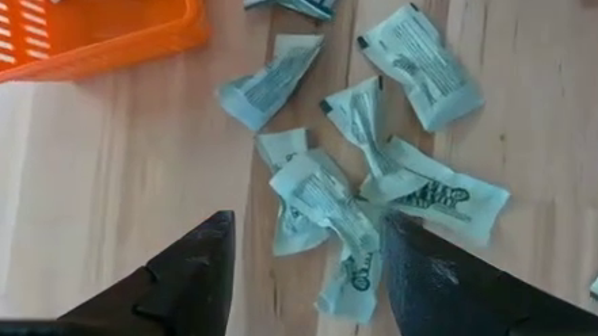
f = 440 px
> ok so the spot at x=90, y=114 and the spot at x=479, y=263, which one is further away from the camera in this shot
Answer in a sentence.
It's the spot at x=90, y=114.
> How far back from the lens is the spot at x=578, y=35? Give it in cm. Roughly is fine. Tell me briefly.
About 21 centimeters.
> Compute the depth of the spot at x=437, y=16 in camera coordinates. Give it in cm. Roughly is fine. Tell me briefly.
22 centimeters.
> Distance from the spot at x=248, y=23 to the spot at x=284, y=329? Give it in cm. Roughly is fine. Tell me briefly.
Around 16 centimeters.
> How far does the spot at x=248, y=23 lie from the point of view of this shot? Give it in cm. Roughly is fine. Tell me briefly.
Depth: 23 centimeters.
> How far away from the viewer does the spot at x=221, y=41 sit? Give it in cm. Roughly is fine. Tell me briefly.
Maybe 23 centimeters.
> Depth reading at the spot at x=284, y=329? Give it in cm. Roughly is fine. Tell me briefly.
Somewhere near 22 centimeters.
